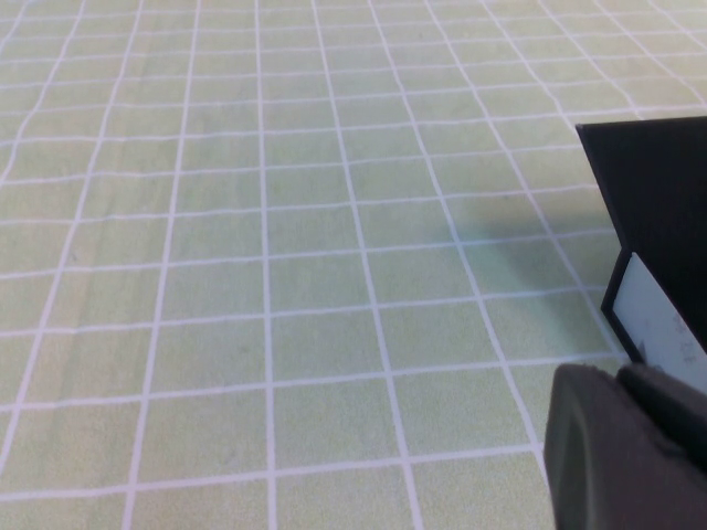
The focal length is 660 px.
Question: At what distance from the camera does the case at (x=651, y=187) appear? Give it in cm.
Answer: About 27 cm.

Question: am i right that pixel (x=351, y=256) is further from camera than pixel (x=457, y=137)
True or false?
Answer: False.

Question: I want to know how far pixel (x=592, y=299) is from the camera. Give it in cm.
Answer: About 32 cm.

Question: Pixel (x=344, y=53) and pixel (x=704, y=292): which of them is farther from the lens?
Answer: Pixel (x=344, y=53).

